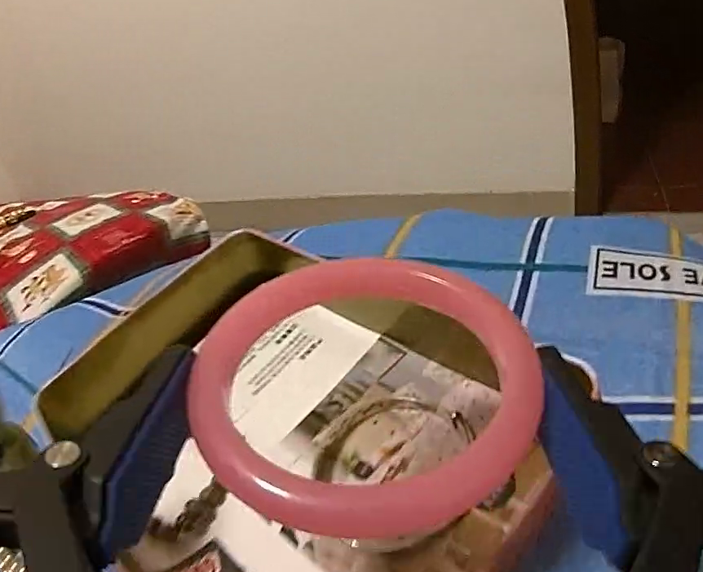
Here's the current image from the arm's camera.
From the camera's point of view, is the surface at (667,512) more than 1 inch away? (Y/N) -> Y
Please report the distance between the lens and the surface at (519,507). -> roughly 0.162 meters
